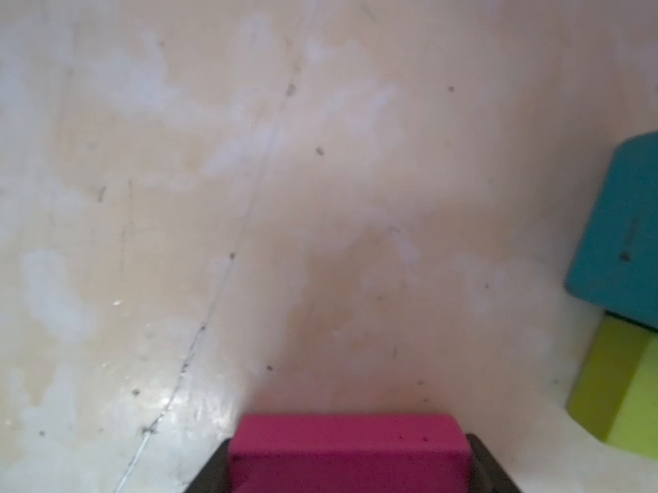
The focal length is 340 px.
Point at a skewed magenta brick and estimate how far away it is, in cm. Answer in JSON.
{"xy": [336, 481], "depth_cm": 8.3}
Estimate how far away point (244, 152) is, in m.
0.087
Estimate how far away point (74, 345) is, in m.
0.092
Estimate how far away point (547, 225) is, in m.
0.093
